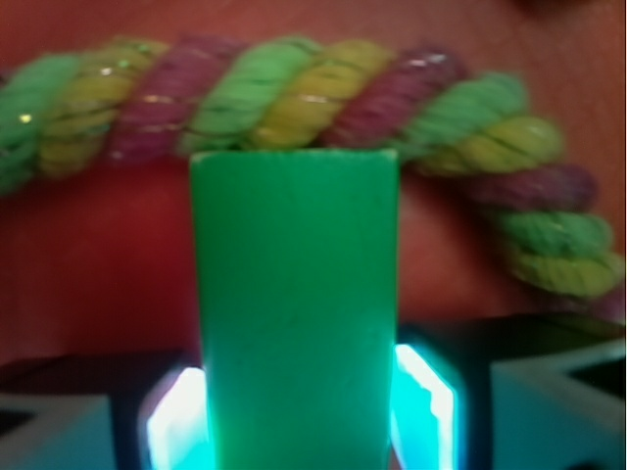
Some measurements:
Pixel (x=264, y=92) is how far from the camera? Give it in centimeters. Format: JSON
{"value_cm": 4.2}

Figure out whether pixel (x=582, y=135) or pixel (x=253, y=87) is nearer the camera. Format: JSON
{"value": "pixel (x=253, y=87)"}

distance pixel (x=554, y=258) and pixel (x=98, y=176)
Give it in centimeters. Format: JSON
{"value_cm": 7.9}

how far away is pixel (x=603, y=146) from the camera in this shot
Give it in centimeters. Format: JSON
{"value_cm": 6.9}

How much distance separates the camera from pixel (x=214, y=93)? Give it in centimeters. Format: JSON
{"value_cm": 4.2}

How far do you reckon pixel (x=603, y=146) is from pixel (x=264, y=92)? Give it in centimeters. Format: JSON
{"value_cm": 8.2}

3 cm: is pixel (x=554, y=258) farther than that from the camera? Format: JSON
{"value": true}

